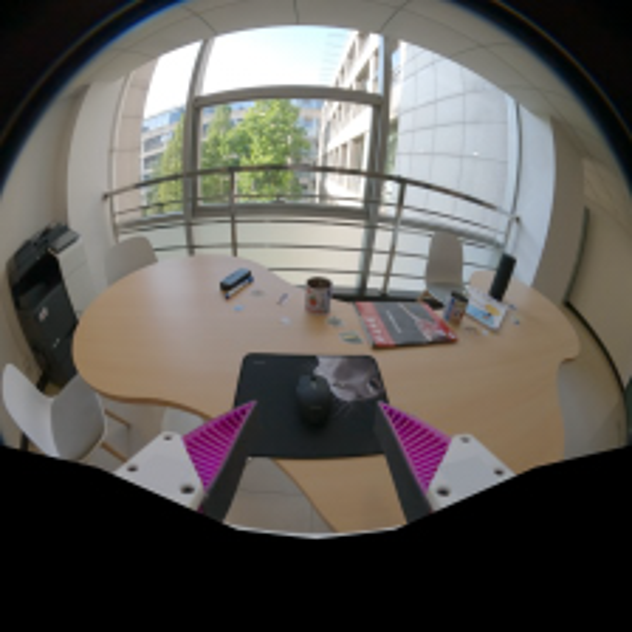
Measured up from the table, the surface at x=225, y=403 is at 0.0 inches.
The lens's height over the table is 15.6 inches.
